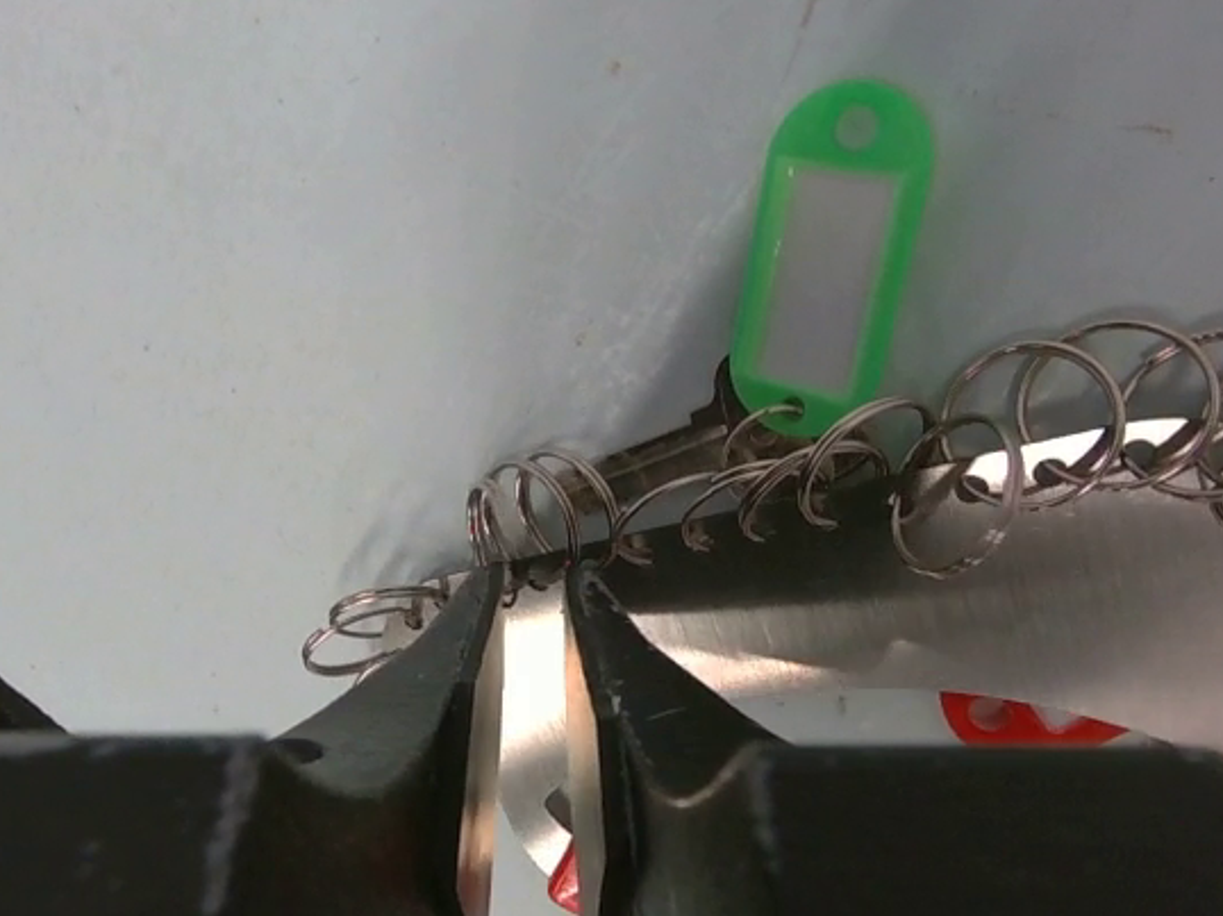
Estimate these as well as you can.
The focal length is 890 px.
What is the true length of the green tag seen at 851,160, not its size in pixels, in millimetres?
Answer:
That's around 50 millimetres.
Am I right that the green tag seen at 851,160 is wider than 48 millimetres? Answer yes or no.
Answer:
no
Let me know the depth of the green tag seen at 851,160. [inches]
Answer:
About 4.9 inches.
